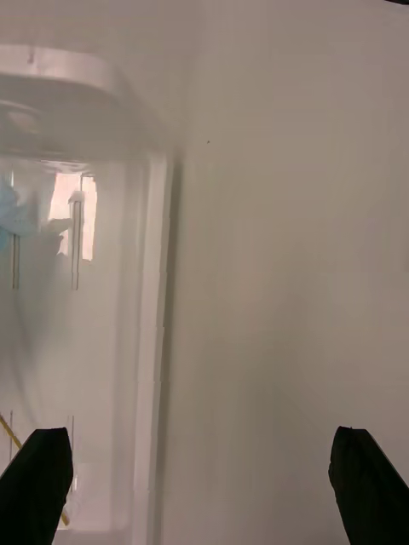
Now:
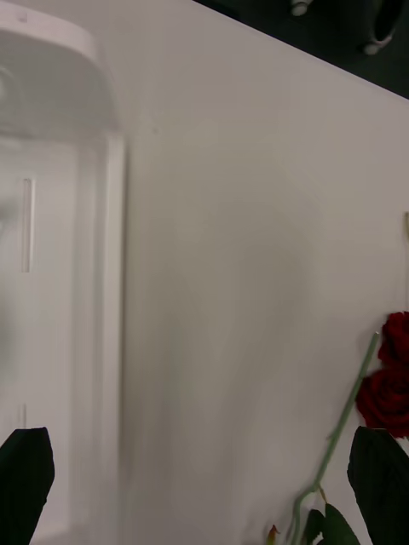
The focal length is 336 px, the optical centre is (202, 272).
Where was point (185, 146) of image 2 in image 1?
[243, 151]
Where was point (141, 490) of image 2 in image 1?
[180, 504]
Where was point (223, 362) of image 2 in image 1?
[276, 391]
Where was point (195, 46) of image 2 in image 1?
[262, 29]
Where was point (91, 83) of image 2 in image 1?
[114, 109]
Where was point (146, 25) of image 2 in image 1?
[204, 14]
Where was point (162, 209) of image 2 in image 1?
[214, 223]
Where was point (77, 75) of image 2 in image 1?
[97, 103]
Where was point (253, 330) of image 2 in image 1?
[315, 360]
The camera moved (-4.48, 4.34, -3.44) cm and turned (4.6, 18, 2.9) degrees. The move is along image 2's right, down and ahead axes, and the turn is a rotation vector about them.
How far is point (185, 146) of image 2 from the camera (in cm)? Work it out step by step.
In image 1: (243, 151)
Lens distortion: small
With the camera's turn undone = (243, 151) rotated by (-4.6, -18, -2.9) degrees = (131, 180)
Disparity in x = 131 - 185 = -54 px
Pixels from centre = 131 - 202 = -71 px
Depth = (focal length * move right - pixels from centre * move ahead) / disparity = (336 * (-4.48) - (-71) * (-3.44)) / (-54) = (-1505.28 - 244.24) / (-54) = -1749.52 / (-54) = 32.4 cm
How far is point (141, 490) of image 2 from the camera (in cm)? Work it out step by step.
In image 1: (180, 504)
Lens distortion: small
With the camera's turn undone = (180, 504) rotated by (-4.6, -18, -2.9) degrees = (77, 569)
Disparity in y = 569 - 490 = 79 px
Pixels from centre = 569 - 272 = 297 px
Depth = (focal length * move down - pixels from centre * move ahead) / disparity = (336 * 4.34 - 297 * (-3.44)) / 79 = (1458.24 - (-1021.68)) / 79 = 2479.92 / 79 = 31.4 cm
